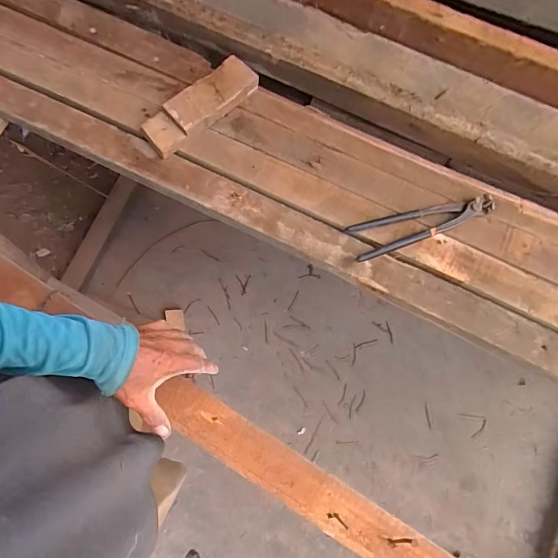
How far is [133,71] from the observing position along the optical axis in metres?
0.703

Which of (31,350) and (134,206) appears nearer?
(31,350)

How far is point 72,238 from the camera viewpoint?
4.558 ft

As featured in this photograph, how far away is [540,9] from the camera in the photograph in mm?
706

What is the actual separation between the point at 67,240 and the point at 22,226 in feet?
0.566

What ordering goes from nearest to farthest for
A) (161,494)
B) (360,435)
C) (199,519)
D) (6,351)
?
(6,351) < (161,494) < (199,519) < (360,435)

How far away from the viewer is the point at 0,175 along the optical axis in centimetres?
140.3

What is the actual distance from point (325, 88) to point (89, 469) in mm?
638

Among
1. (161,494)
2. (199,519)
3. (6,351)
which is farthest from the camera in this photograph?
(199,519)

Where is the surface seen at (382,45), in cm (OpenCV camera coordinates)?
(15.2, -36.0, 69.1)

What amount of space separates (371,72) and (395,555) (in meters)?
0.691

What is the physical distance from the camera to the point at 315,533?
50.55 inches

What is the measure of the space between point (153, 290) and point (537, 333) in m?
1.058

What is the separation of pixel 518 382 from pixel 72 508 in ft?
4.797

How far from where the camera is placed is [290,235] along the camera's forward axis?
0.652m

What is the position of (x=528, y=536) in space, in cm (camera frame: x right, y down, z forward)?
(74.0, 78.1, 135.9)

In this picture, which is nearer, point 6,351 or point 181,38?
point 6,351

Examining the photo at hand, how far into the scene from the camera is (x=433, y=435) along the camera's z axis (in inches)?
54.09

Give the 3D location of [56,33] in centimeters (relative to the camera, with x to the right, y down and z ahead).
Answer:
(-39.1, -42.8, 70.4)

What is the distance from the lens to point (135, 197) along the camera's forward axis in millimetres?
1394

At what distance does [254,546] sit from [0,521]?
46.19 inches

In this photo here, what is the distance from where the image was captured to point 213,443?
21.52 inches

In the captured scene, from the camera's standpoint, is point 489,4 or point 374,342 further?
point 374,342
